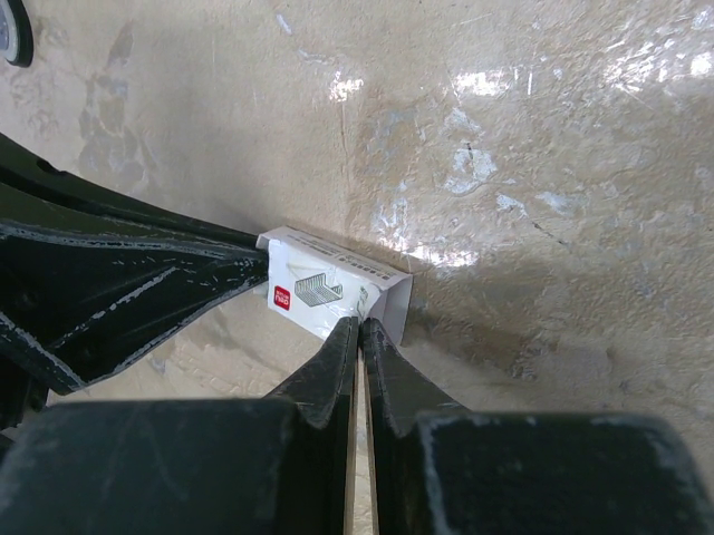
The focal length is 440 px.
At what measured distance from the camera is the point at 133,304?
0.15 meters

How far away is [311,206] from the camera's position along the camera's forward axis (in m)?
0.17

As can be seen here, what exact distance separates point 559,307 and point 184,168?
0.591 ft

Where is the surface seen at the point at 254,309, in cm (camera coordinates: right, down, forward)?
(-5.3, 1.7, 20.8)

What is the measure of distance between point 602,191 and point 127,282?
0.488 ft

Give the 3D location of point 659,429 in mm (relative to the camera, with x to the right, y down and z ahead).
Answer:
(22, 12, 33)

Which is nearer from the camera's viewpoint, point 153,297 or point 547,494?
point 547,494

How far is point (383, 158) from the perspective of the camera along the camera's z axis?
14.5 centimetres

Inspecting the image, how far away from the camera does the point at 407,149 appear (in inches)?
5.48

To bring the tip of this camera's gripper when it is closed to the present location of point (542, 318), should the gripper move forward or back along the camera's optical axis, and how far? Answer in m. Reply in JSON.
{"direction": "back", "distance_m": 0.023}

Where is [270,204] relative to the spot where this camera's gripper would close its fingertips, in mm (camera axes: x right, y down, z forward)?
(-38, -47, 34)

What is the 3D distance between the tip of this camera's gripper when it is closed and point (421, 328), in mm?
21

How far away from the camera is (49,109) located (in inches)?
11.39

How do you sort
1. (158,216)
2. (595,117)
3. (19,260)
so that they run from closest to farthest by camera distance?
(595,117), (19,260), (158,216)

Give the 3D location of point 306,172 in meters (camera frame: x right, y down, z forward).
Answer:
(-0.023, -0.039, 0.167)

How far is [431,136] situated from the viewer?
0.438 feet

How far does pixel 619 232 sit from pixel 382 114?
0.08 m

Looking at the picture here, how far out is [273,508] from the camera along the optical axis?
3.0cm

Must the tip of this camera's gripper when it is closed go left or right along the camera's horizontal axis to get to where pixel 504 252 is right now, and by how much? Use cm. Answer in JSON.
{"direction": "right", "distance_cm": 4.2}

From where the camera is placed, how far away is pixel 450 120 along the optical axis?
0.13 m

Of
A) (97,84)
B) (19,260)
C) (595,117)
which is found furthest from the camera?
(97,84)

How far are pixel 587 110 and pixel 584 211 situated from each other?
0.97 inches

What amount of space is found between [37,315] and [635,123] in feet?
0.58

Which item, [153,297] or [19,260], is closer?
[19,260]

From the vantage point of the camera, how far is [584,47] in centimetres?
10.4

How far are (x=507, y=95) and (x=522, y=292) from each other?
0.181 ft
